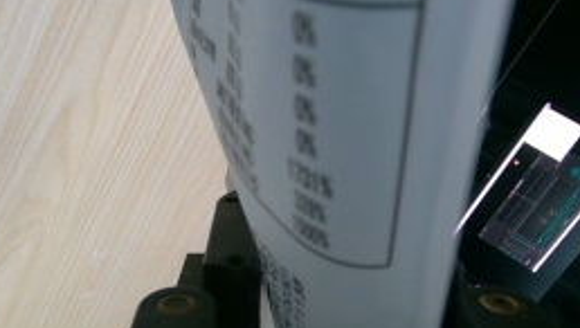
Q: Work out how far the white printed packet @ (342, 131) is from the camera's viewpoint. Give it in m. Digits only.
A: 0.053
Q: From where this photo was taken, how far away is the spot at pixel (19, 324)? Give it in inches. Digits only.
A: 12.5
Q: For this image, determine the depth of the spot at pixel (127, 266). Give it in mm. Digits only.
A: 402
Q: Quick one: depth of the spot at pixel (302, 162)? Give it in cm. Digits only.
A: 5.8
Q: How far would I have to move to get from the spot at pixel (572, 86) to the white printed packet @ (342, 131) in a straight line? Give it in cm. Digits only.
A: 156.4
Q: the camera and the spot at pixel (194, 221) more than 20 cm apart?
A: yes
